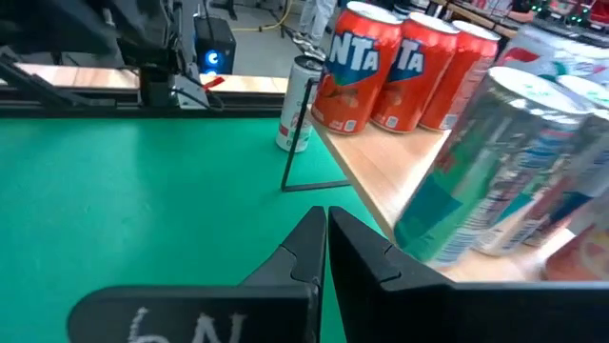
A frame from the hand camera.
Between the spot at <236, 20> and the spot at <126, 149>, what's closest to the camera?
1) the spot at <126, 149>
2) the spot at <236, 20>
Answer:
1) the spot at <126, 149>
Hey, which is nearer the camera, the spot at <267, 27> or the spot at <71, 125>?
1) the spot at <71, 125>
2) the spot at <267, 27>
Answer:
1) the spot at <71, 125>
what depth is the spot at <250, 74> at
1) 2538 mm
2) 1268 mm
3) 5081 mm
Answer:
1) 2538 mm
What's the camera's distance to the spot at <461, 224>?
1) 654 mm
2) 357 mm
3) 195 mm
Answer:
3) 195 mm
How far away does the spot at <555, 188> sit from the point where this was shot?
1) 201 mm
2) 375 mm
Answer:
1) 201 mm
Could you tell me how far apart the spot at <71, 125> and the spot at <267, 27> really are?
1) 2358 mm
2) 3443 mm
3) 1106 mm
4) 1615 mm
Answer:
2) 3443 mm
